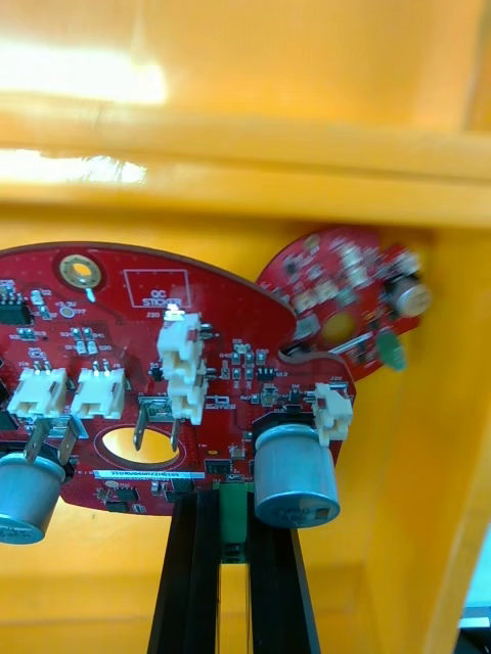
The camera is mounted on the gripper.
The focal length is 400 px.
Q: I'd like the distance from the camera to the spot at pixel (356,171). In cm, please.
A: 13
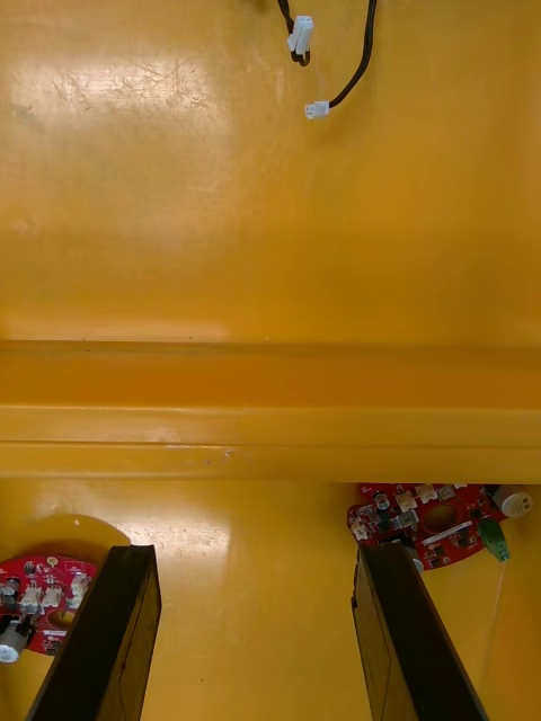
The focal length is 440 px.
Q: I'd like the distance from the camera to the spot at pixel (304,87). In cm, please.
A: 18
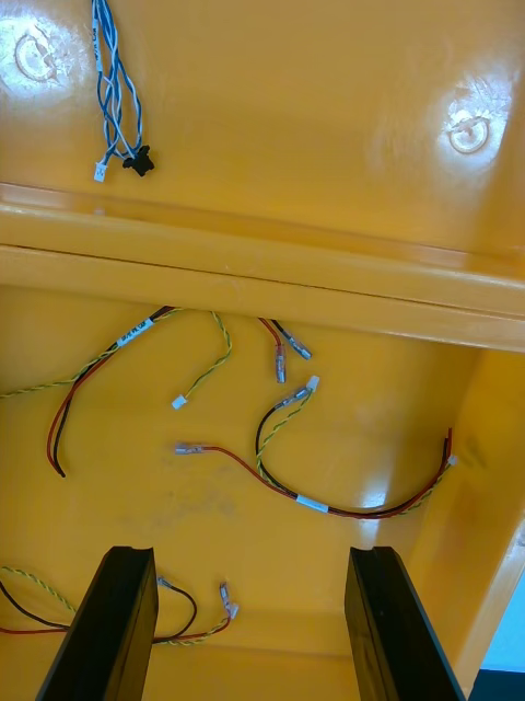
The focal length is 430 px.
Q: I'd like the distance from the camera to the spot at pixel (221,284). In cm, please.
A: 17
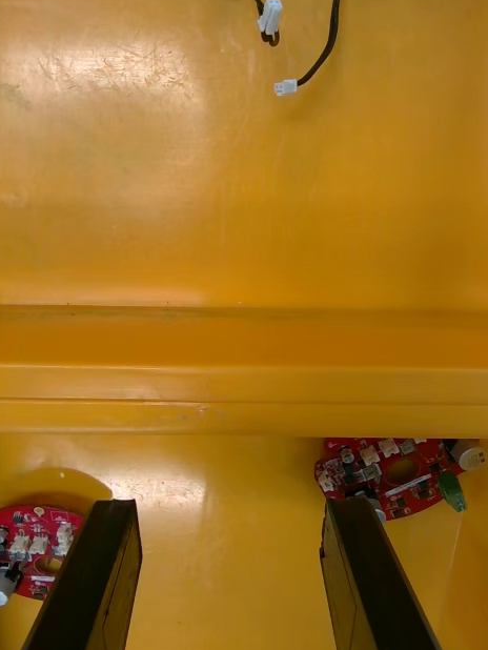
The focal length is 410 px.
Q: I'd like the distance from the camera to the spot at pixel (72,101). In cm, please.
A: 18
